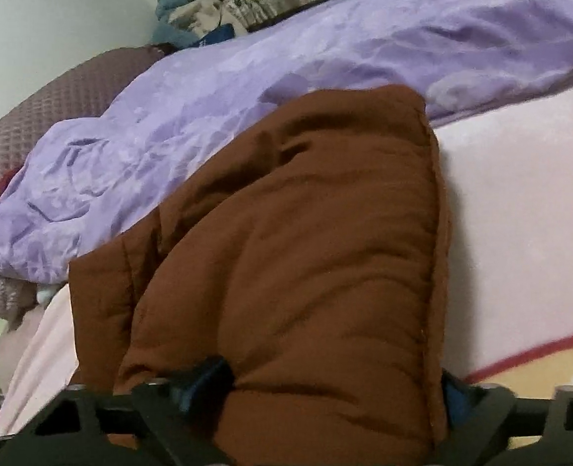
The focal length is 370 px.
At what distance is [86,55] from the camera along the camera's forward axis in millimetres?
1668

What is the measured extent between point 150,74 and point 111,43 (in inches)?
34.29

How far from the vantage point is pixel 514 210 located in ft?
0.612

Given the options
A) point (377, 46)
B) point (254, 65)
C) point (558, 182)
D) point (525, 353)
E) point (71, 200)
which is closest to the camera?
point (525, 353)

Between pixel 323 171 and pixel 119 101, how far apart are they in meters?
1.254

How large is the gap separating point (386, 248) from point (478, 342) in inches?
2.68

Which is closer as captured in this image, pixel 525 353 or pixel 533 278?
pixel 525 353

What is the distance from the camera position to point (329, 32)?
19.18 inches

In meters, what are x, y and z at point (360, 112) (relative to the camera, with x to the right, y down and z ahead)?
(0.036, -0.062, 0.182)

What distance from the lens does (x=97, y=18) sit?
1749 mm

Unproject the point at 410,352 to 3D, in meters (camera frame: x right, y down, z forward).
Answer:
(0.039, 0.037, 0.108)

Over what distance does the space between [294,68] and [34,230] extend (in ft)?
2.024

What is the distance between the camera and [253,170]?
0.194 meters

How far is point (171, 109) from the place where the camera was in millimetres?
642

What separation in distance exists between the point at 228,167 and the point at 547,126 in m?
0.229

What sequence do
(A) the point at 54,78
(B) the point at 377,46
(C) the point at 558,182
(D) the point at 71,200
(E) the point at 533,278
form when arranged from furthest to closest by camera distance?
(A) the point at 54,78, (D) the point at 71,200, (B) the point at 377,46, (C) the point at 558,182, (E) the point at 533,278

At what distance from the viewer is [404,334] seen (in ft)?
0.365

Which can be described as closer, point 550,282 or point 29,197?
point 550,282

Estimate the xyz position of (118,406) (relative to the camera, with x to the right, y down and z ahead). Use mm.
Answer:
(-42, 41, 77)

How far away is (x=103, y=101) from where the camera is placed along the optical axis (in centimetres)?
138.9

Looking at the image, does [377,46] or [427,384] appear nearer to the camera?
[427,384]

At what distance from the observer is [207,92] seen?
23.40 inches

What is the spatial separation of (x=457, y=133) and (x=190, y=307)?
24.3 cm
